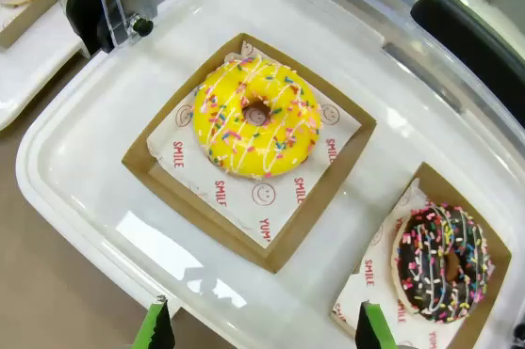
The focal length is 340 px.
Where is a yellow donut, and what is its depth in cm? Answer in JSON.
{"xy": [249, 150], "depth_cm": 22.5}
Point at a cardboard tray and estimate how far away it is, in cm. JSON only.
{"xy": [144, 166], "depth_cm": 23.6}
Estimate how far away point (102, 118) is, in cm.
24.5
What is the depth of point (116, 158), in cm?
24.4
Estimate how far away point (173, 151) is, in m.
0.25
